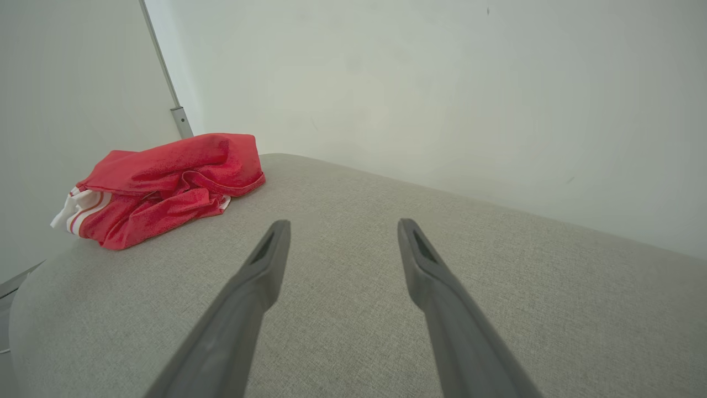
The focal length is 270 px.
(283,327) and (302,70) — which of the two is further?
(302,70)

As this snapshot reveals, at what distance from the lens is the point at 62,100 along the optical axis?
72.4cm

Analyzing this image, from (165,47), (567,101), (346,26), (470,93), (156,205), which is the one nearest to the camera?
(156,205)

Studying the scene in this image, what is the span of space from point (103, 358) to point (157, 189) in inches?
7.93

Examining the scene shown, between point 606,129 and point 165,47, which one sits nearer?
point 606,129

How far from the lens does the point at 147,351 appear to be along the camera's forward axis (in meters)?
0.222

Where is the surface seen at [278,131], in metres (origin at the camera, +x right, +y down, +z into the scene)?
(-0.217, -0.196, 0.801)

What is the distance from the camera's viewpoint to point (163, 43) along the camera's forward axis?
92.3 cm

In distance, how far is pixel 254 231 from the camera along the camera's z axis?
338mm

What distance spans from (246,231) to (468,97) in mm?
422

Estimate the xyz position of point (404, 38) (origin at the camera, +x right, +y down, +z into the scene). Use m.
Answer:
(0.097, -0.293, 0.495)

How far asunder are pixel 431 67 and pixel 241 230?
1.386 ft

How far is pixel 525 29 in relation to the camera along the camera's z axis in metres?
0.390

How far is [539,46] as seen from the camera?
0.388 metres

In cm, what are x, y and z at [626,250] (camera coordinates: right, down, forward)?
(30.3, 5.8, 28.7)

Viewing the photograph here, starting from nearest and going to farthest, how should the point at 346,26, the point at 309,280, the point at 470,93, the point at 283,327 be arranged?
the point at 283,327 < the point at 309,280 < the point at 470,93 < the point at 346,26

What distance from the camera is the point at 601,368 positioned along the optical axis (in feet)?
0.587

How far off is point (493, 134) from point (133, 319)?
559mm

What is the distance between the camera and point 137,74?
0.857 metres

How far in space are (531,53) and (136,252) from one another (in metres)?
0.610

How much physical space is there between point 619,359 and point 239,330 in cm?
26.2

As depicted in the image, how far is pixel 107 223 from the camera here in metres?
0.343

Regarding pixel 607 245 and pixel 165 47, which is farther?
pixel 165 47
